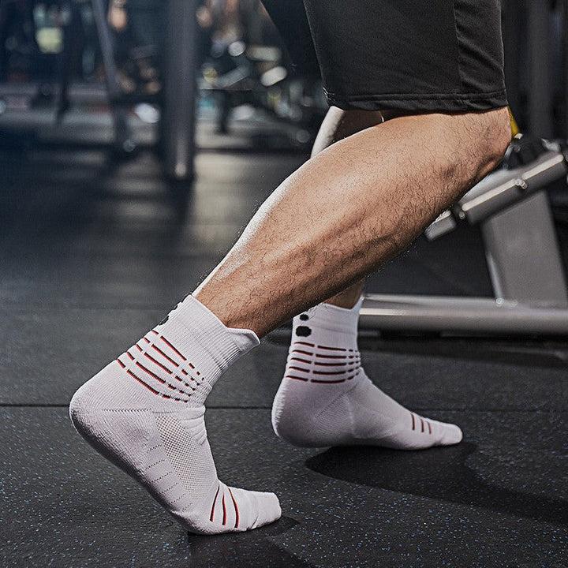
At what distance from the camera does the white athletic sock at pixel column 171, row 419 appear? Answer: 132 cm
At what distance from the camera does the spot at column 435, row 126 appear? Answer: 135 cm
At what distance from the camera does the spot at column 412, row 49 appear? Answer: 132 cm
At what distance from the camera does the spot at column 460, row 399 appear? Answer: 189 cm
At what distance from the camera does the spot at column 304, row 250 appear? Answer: 130 cm
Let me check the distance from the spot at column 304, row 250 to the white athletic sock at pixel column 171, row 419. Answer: 22 cm
